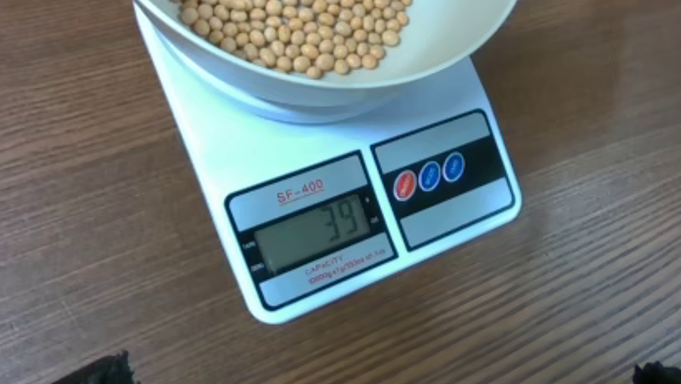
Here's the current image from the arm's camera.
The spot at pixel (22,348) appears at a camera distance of 0.236 m.
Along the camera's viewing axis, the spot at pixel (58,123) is 0.257 m out.
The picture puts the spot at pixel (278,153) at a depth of 0.251 m.
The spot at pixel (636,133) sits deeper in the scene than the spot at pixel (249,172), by 0.077 m.
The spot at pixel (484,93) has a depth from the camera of 0.281 m.
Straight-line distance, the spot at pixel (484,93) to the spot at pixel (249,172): 0.129 m.
